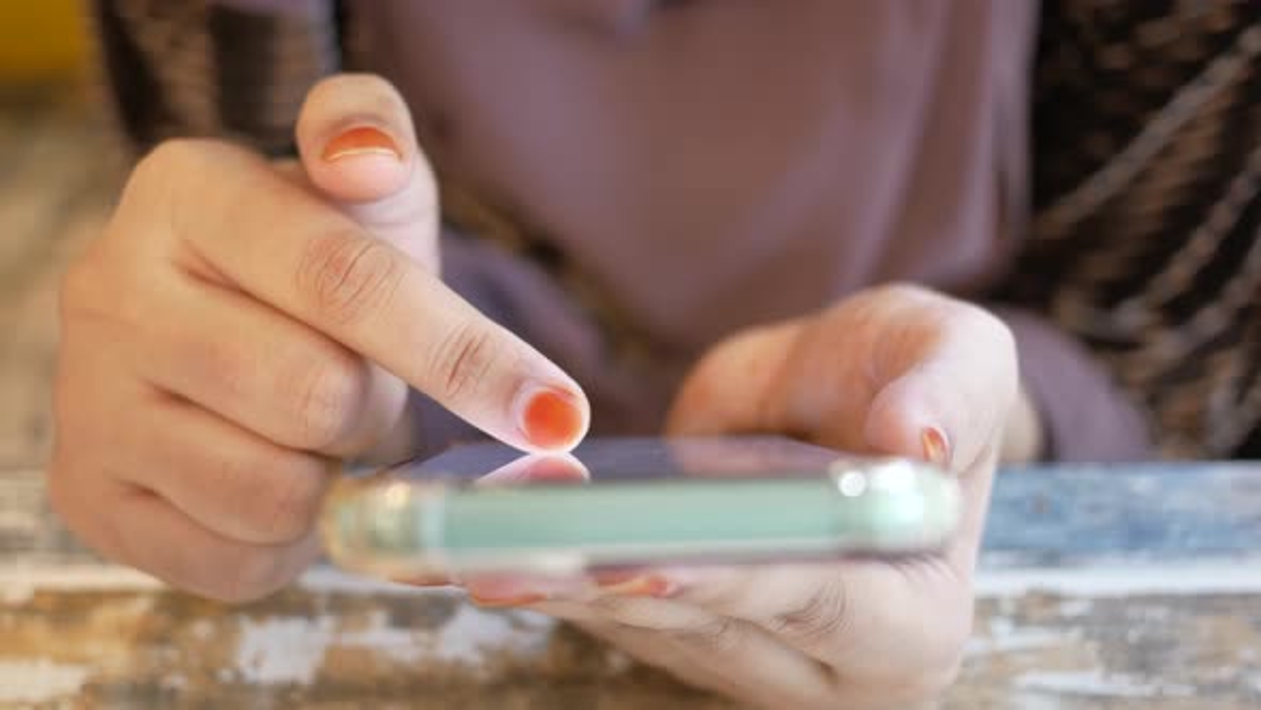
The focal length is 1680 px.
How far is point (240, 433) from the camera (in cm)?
30.5
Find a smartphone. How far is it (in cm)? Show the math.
Pixel: (633, 510)
Edge pixels: (321, 522), (958, 497)
Span in pixels = √((958 − 321)² + (522 − 497)²) = 637 px
Real span ≈ 7.8 cm
Depth = focal length × real span / span in pixels = 1680 × 7.8 / 637 = 20.6 cm
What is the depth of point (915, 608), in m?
0.285
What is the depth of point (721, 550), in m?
0.205
